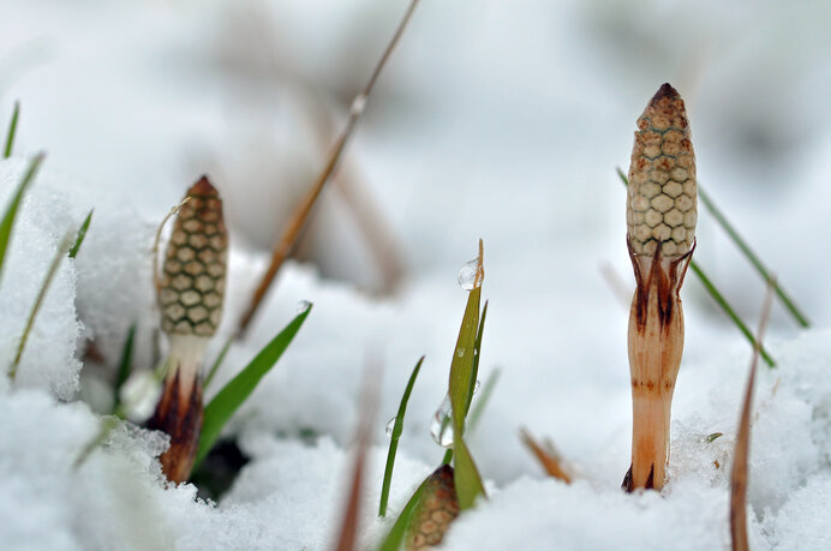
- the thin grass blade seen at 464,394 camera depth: 182 millimeters.
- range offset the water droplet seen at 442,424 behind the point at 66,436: 27 millimeters.
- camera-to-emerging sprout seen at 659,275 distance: 179 millimeters.
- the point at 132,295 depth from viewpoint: 226 millimeters.
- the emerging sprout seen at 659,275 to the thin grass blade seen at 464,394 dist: 35 millimeters.
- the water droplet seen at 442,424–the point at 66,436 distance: 58 millimeters.
